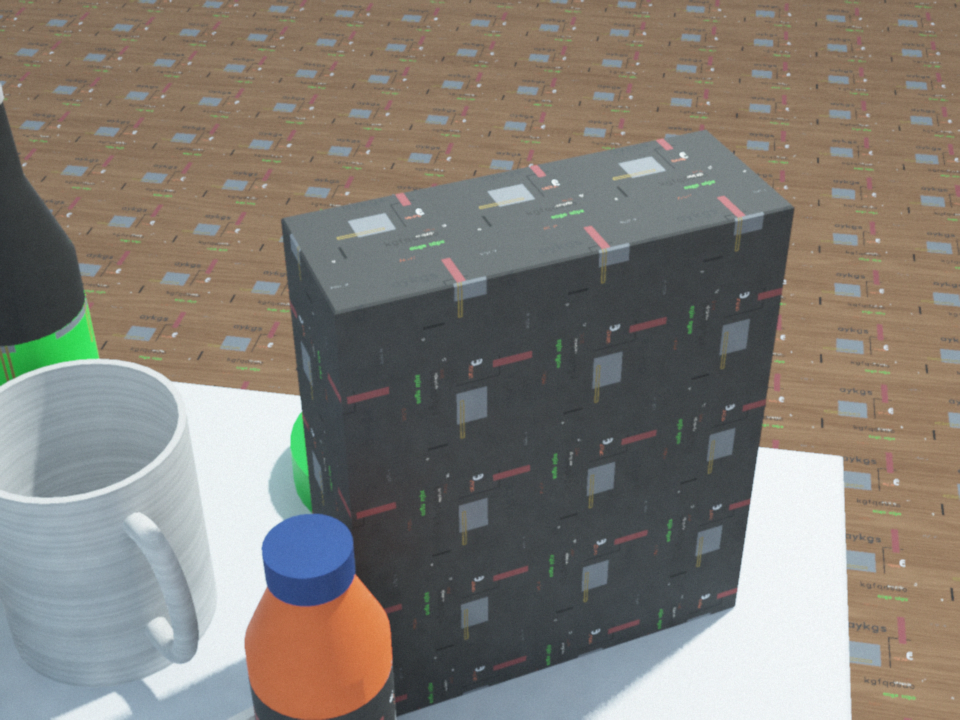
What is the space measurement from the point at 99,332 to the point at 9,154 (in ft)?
5.63

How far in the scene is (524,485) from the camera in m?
0.53

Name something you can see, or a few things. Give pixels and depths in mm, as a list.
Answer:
- mug (102,538): 547 mm
- box (540,400): 510 mm

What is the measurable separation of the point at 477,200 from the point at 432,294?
0.06 m

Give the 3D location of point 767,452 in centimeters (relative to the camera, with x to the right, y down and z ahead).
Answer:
(14.6, 4.7, 71.3)

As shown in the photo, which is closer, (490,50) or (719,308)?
(719,308)

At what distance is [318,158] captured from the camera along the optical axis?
8.798 feet

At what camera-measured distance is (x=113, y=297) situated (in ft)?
7.59

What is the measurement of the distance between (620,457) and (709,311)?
68 mm

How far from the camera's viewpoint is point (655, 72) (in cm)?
296.8

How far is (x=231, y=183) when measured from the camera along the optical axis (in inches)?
102.69

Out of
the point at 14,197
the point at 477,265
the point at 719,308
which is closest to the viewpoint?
the point at 477,265

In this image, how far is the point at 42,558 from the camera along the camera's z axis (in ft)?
1.80

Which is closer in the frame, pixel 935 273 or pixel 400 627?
pixel 400 627

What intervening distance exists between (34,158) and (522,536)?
2355mm

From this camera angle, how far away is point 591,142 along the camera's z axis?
2.73m

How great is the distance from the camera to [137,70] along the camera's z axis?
2993mm

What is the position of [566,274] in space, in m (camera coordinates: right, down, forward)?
(0.030, -0.029, 0.481)
